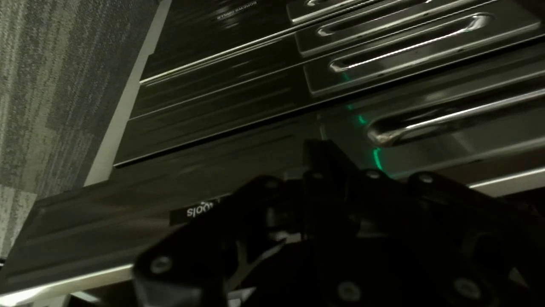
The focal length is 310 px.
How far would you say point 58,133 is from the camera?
4.781 ft

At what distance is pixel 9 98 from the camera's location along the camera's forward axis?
130.3 cm

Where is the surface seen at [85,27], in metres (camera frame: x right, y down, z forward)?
(-0.668, -0.454, 1.110)

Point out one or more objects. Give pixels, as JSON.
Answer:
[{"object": "bar handle", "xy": [451, 113]}]

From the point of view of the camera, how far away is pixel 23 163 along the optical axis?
1.594m

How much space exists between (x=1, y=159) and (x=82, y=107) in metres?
0.604

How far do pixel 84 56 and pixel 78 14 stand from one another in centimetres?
16.6

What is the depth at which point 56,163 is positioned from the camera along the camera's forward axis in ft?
5.276

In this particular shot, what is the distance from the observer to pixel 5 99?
1.305 meters

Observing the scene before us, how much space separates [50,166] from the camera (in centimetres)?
162.1

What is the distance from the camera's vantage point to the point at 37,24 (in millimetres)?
1090

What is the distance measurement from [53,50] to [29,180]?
2.940ft

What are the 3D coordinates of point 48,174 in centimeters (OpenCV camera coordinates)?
(-119.6, 10.2, 165.8)

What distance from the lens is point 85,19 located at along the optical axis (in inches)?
42.93

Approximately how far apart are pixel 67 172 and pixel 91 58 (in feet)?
2.522
